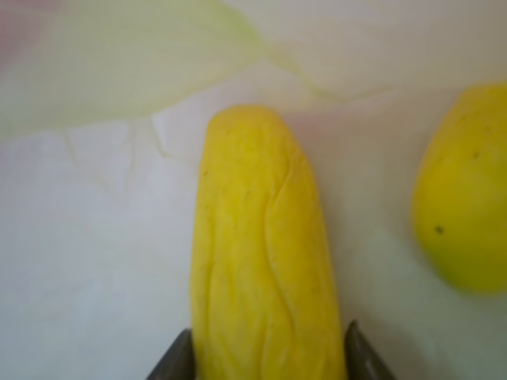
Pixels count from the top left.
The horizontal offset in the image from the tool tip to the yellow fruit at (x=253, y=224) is 0.3cm to the left.
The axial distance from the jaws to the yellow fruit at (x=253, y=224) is 1.1cm.
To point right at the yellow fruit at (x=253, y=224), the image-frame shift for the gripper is up.
